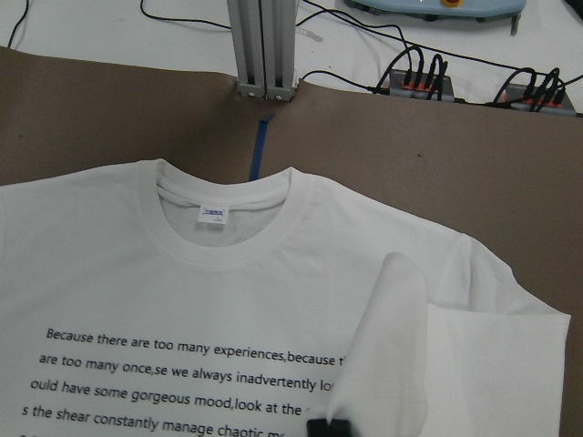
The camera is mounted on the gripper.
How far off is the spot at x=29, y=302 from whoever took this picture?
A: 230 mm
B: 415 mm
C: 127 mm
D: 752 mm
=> B
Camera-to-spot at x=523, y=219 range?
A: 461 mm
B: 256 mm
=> A
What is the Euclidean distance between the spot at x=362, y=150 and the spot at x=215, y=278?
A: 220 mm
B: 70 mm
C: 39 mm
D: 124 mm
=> A
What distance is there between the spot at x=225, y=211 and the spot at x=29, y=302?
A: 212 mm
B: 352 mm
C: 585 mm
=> A
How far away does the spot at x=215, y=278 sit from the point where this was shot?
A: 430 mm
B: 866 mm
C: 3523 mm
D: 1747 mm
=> A
